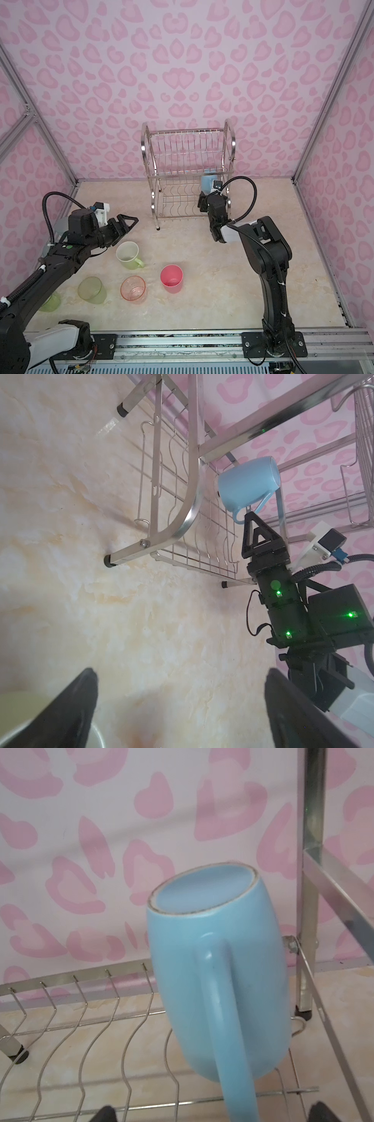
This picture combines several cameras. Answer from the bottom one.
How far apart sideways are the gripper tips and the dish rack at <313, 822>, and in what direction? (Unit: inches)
Right 2.4 in
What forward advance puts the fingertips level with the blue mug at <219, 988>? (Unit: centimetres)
3.2 cm
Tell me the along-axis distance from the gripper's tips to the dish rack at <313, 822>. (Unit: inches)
4.2 in
